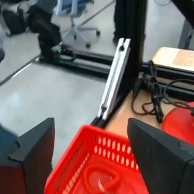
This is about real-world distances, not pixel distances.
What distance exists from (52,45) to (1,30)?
304.4cm

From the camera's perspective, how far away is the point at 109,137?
240 mm

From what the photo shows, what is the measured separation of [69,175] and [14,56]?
252.5 centimetres

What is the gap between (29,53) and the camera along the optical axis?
7.792ft

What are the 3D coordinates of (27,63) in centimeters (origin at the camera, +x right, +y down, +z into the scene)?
(-90.9, -43.2, 218.4)

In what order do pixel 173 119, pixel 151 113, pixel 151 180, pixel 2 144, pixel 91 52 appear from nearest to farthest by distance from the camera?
pixel 151 180 → pixel 173 119 → pixel 151 113 → pixel 91 52 → pixel 2 144

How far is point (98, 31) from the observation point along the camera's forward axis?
99.52 inches

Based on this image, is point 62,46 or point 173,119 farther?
point 62,46

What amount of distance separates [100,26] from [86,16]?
0.545 metres

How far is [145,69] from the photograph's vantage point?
36.9 centimetres

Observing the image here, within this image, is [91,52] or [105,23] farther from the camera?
[105,23]

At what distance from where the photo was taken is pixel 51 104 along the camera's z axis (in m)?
1.597

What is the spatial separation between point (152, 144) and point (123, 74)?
26.7 centimetres

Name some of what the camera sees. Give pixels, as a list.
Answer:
- red mesh tray (93, 158)

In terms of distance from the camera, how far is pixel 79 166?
0.249m

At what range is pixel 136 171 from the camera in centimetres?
24.8

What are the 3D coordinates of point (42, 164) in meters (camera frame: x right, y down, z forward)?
(-0.025, 0.031, 0.078)

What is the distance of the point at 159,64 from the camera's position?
0.394 m
